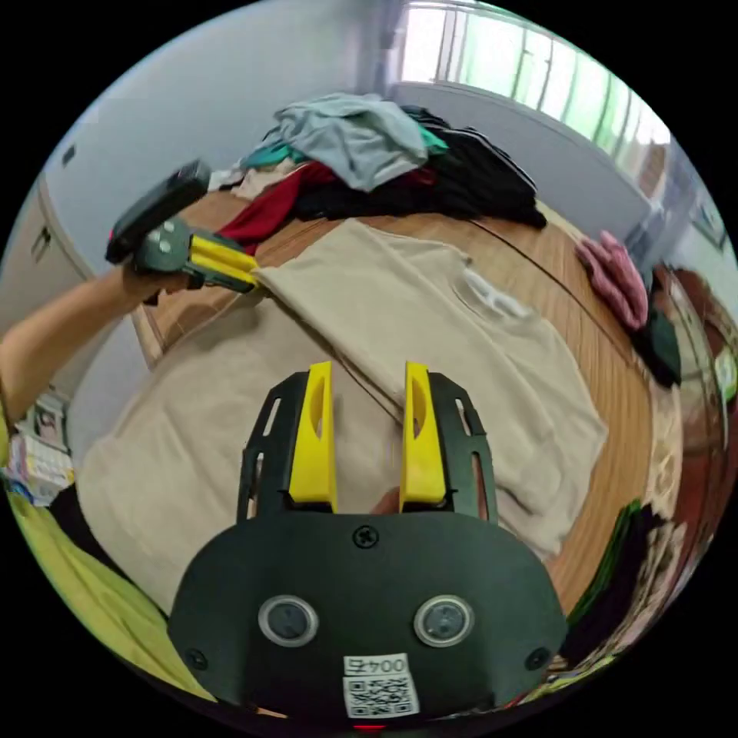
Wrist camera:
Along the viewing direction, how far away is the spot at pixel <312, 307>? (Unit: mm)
About 345 mm.
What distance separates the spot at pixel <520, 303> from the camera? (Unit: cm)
Its depth is about 40.5 cm.
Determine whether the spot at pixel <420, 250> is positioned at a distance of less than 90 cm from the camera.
yes
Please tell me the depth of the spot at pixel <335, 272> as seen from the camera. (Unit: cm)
Looks like 38.4 cm.
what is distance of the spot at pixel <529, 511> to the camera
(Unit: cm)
That's 23.5 cm.
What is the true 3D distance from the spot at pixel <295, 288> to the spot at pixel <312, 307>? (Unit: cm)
~5.1 cm
